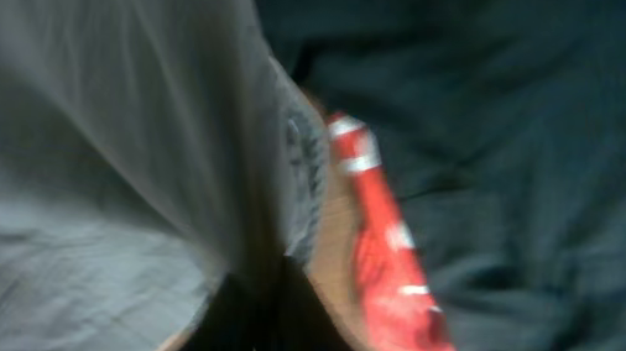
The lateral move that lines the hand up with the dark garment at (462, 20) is eighty-six millimetres right.
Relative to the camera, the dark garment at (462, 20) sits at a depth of one hundred seventy-five millimetres.
